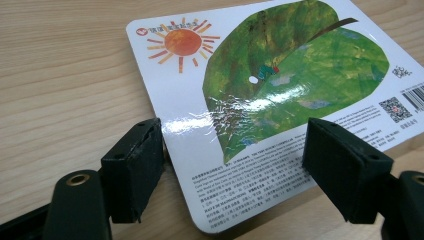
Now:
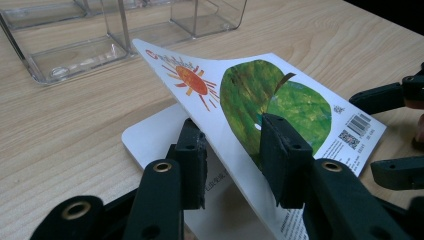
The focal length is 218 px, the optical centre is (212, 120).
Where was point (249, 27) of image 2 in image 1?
out of view
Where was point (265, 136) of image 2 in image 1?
on the gripper
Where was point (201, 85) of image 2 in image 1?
moved
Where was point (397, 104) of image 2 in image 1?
out of view
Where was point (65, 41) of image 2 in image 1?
out of view
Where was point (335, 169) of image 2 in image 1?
on the gripper
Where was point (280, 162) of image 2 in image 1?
on the gripper
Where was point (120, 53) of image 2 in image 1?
out of view
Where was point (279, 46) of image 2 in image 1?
out of view
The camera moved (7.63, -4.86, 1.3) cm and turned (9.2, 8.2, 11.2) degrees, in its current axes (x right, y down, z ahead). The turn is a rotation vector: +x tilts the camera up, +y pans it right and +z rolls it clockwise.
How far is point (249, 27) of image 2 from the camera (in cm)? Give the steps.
In image 1: out of view, so can't triangulate
Depth ≈ 30.7 cm
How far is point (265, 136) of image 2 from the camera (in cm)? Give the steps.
In image 1: it moves with the camera, so can't triangulate
Depth ≈ 9.6 cm
